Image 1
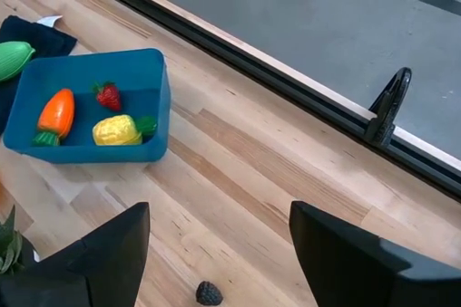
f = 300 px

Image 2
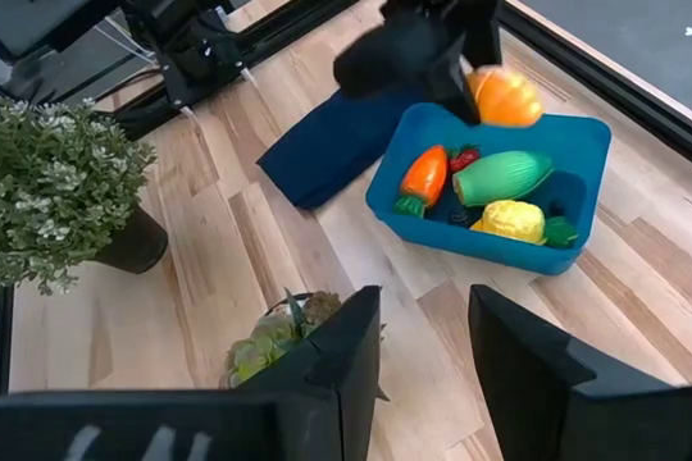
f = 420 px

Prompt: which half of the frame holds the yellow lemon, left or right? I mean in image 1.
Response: left

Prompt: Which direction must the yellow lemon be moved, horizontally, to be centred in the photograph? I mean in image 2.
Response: left

